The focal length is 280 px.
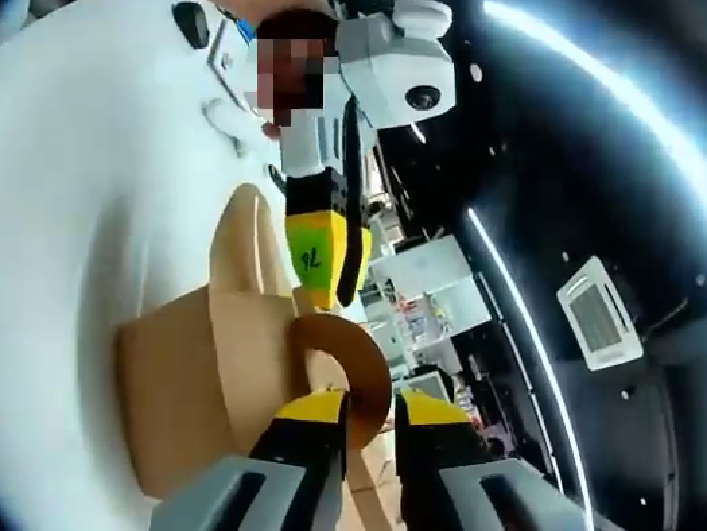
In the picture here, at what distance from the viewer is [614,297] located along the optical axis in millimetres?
1425

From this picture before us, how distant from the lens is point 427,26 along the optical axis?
11.9 centimetres

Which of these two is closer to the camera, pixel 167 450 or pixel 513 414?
pixel 167 450

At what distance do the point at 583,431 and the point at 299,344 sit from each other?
13.552ft

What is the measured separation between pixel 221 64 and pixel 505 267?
13.023 ft

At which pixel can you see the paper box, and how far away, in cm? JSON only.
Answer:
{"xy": [194, 379], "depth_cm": 9.7}

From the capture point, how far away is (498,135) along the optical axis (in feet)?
8.618

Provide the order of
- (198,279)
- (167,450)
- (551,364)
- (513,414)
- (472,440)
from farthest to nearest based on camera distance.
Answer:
(513,414) > (551,364) > (198,279) > (167,450) > (472,440)

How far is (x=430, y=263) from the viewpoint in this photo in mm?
4942

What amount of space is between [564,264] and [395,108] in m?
2.917

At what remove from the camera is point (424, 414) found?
0.282 feet

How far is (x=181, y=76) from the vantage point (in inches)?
9.89

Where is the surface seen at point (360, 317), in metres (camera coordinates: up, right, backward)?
(-0.180, 0.022, -0.979)

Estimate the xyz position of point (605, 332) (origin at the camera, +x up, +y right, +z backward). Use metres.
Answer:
(-0.570, 2.038, -1.592)

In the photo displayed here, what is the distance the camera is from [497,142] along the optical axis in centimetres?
270.1

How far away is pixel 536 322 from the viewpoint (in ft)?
10.175

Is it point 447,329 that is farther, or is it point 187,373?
point 447,329

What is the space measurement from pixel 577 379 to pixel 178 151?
3768mm
